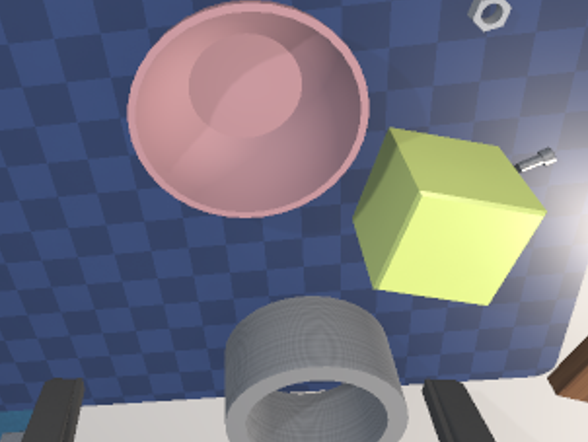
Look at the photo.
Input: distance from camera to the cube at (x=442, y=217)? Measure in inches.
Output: 9.6 inches
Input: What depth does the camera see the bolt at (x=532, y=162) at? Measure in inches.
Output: 11.4 inches
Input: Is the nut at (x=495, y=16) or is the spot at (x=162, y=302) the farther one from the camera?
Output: The spot at (x=162, y=302)
